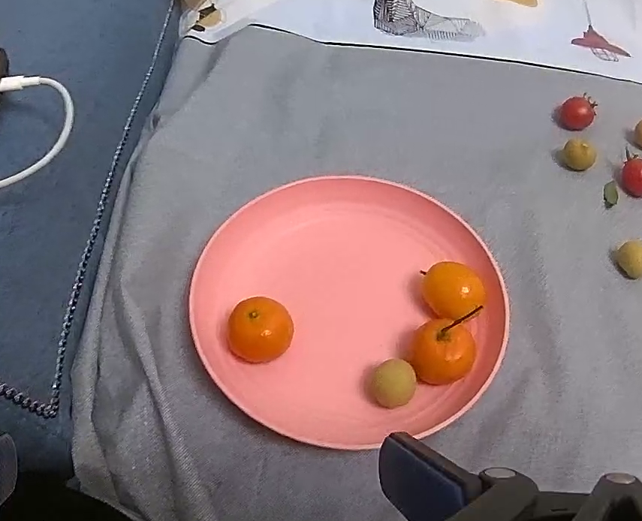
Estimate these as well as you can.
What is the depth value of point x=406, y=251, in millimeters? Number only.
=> 380
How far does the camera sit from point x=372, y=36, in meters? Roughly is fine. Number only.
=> 0.57
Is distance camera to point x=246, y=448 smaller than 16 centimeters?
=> No
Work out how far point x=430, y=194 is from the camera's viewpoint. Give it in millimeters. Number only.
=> 429
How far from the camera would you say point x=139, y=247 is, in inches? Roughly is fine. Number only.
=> 14
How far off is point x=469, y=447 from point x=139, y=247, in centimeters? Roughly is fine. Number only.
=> 24
